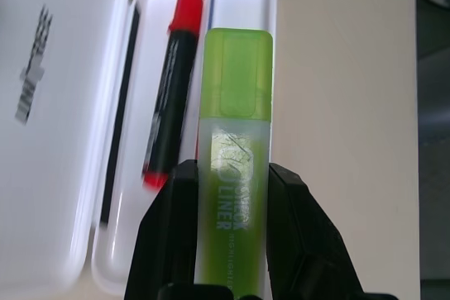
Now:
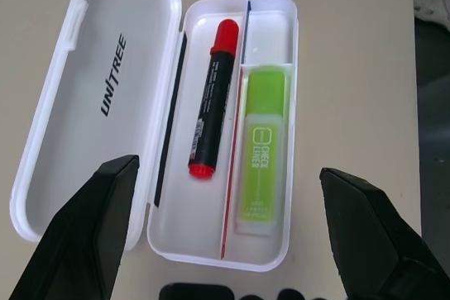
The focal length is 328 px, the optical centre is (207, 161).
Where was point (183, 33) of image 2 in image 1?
[134, 6]
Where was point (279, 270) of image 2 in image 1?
out of view
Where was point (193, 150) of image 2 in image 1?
[147, 159]
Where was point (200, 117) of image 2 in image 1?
[156, 116]
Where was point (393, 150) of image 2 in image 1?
[389, 156]
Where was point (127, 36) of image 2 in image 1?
[54, 9]
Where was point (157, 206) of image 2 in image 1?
[105, 229]
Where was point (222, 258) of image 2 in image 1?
hidden
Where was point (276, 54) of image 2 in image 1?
hidden
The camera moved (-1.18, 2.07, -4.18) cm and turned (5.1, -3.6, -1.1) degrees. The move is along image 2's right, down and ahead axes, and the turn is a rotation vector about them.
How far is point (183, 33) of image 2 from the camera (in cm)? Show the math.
Match in image 1: (134, 6)
Lens distortion: small
Without the rotation = (134, 6) rotated by (-5.1, 3.6, 1.1) degrees = (160, 41)
Parallax in x = 160 − 183 = -23 px
Pixels from centre = 160 − 207 = -47 px
Depth = (focal length × move right − pixels from centre × move ahead) / parallax = (328 × (-1.18) − (-47) × (-4.18)) / (-23) = (-387.04 − 196.46) / (-23) = -583.5 / (-23) = 25.4 cm
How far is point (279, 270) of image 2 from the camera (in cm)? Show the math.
Match in image 1: out of view, so can't triangulate
Estimated depth ≈ 19.4 cm
